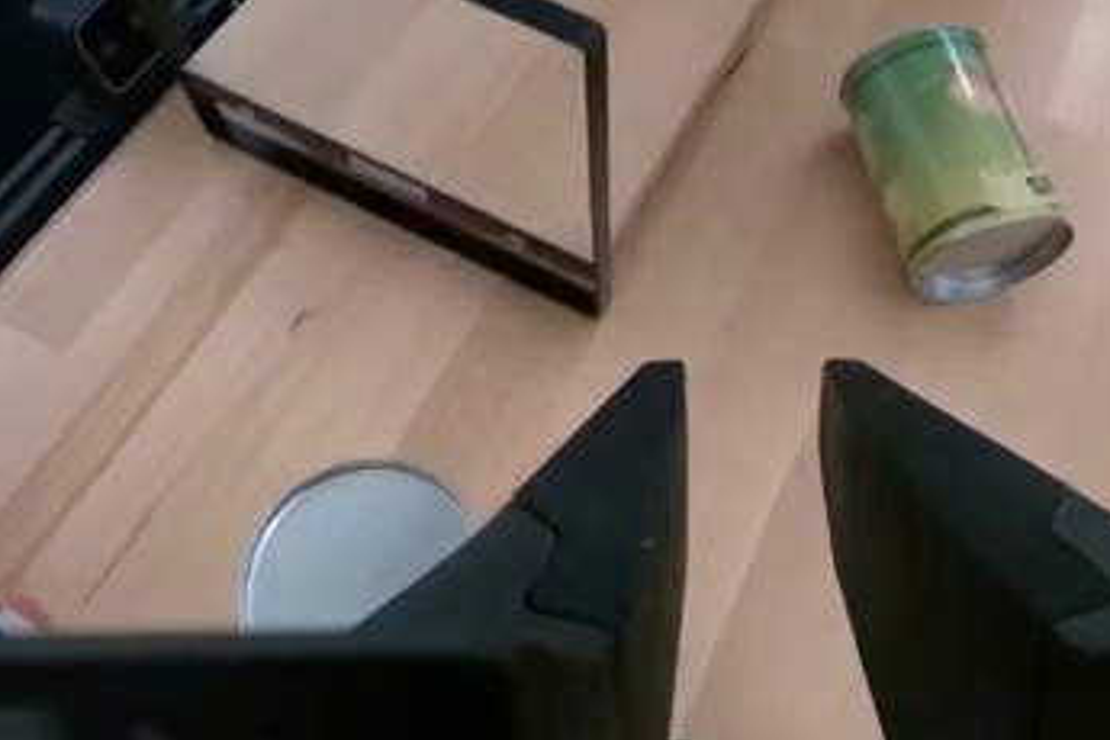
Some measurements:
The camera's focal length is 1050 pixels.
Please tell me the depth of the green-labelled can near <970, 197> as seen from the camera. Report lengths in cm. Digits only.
40.0
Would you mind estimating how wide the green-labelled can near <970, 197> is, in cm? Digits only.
6.1
